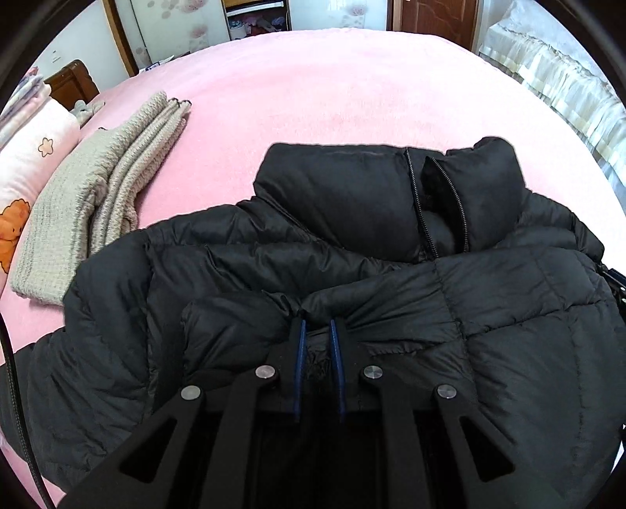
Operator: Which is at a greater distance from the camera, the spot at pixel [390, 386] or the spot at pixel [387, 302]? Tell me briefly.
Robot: the spot at pixel [387, 302]
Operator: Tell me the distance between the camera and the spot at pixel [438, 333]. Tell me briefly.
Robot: Roughly 11.4 centimetres from the viewpoint.
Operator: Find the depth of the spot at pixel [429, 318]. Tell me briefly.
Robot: Approximately 11.7 centimetres.
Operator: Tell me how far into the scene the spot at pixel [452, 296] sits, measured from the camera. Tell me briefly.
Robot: Close to 12.1 centimetres.
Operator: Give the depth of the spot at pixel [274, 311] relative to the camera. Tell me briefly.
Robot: That's 12.6 centimetres.
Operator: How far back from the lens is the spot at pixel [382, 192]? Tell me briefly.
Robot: About 13.0 centimetres from the camera.
